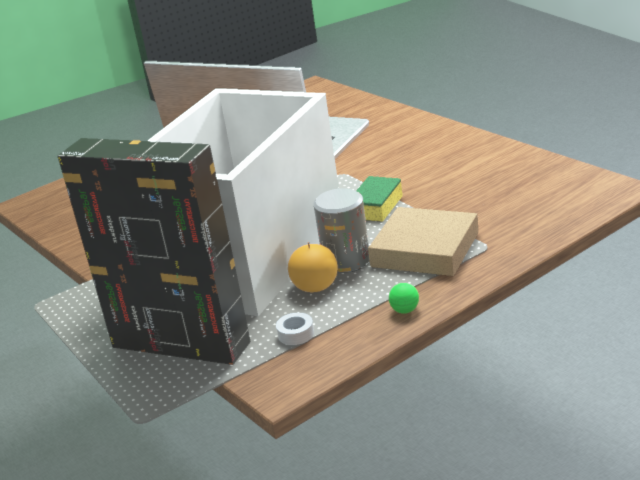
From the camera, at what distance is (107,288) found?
1386 mm

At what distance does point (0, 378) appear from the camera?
8.729ft

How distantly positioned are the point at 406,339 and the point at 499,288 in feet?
0.57

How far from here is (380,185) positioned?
66.86 inches

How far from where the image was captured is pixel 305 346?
4.555 ft

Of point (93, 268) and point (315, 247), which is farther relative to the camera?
point (315, 247)

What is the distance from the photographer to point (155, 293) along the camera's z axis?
53.35 inches

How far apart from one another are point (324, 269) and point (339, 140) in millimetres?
535

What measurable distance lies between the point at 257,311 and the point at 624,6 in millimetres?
3178

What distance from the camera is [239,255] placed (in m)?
1.42

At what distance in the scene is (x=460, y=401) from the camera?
91.58 inches

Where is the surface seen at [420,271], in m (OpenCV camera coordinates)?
(0.149, 0.047, 1.506)

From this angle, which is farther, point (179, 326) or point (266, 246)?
point (266, 246)

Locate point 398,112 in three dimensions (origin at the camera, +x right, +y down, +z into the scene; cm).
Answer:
(15.9, -25.8, 205.5)

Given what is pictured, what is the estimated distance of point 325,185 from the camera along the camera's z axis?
5.315ft

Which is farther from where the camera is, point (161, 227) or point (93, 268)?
point (93, 268)

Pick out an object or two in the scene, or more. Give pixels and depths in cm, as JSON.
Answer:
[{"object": "box", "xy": [424, 241], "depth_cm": 151.6}]

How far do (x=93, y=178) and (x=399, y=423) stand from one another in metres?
1.20
